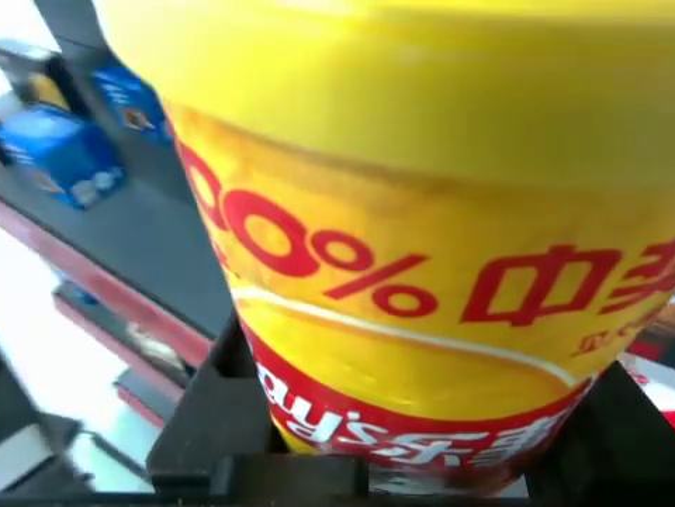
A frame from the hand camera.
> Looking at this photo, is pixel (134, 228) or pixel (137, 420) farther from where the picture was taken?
Pixel (137, 420).
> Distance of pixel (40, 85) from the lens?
0.763 meters.
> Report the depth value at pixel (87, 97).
0.814 meters.
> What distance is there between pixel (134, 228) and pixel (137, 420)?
1.135 meters.
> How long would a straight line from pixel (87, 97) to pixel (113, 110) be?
0.059 meters.
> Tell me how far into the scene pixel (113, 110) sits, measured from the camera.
0.799 meters.
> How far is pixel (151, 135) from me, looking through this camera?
0.745 meters.
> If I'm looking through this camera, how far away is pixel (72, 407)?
1.578 meters.
